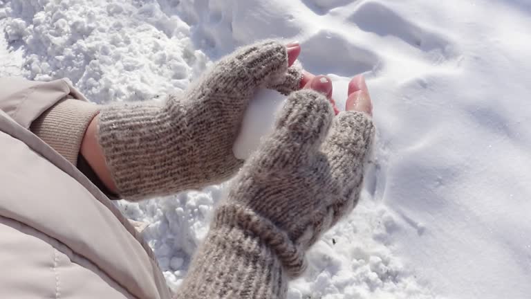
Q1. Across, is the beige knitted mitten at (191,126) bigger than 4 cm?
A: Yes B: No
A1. A

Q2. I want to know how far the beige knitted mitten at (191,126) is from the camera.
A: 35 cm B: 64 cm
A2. B

